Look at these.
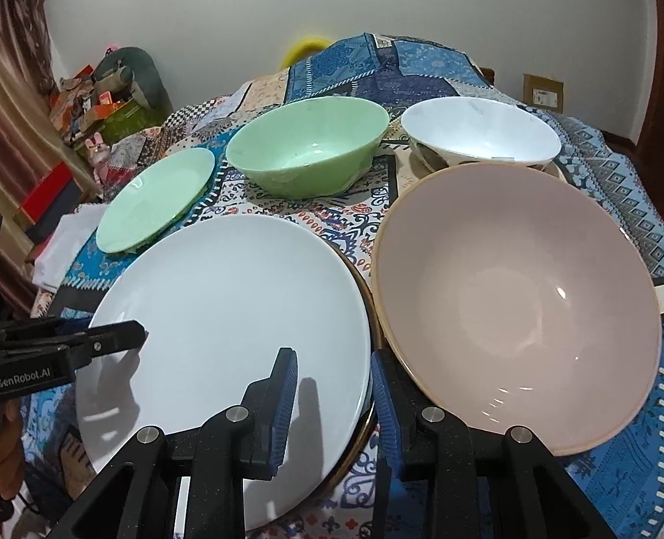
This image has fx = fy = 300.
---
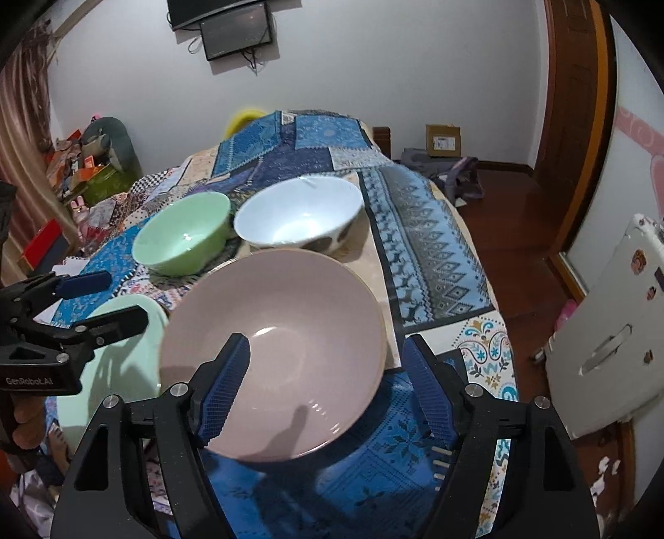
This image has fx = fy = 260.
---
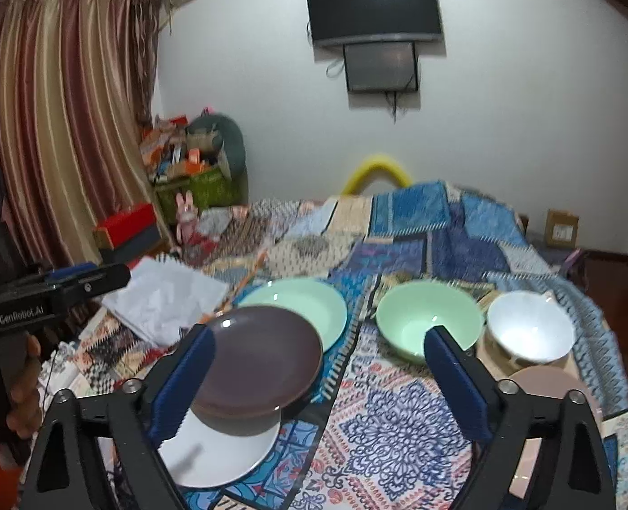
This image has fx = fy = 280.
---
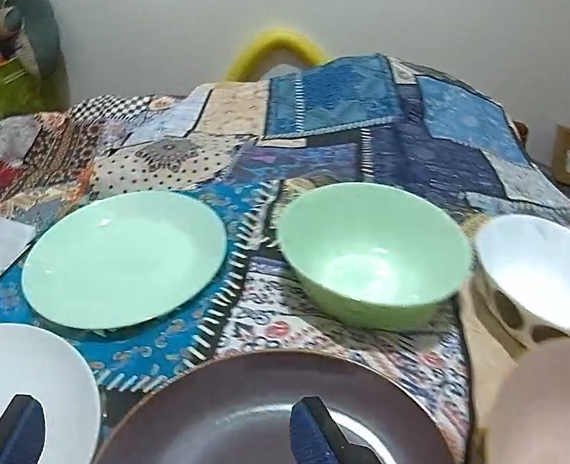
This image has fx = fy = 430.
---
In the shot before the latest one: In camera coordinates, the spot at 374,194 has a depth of 65.2 inches.
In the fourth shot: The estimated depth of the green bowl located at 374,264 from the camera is 14.1 inches.
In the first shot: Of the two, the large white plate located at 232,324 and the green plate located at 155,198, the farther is the green plate.
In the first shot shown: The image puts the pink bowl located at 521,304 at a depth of 5.8 inches.
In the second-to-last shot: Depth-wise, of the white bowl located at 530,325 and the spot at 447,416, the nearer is the spot at 447,416.
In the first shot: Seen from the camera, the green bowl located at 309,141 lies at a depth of 11.5 inches.
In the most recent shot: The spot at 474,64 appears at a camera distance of 56.9 inches.
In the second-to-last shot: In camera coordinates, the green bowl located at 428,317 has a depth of 15.0 inches.
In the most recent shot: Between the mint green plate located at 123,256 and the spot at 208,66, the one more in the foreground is the mint green plate located at 123,256.
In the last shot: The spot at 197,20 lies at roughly 58.9 inches from the camera.
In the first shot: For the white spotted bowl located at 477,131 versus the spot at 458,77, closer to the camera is the white spotted bowl located at 477,131.
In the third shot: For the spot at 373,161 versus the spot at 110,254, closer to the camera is the spot at 110,254.
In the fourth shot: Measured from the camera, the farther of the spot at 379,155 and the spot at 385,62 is the spot at 385,62.
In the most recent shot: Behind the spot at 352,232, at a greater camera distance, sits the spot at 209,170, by 11.0 inches.
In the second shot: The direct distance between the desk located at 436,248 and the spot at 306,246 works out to 4.9 inches.
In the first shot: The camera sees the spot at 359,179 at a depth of 9.7 inches.
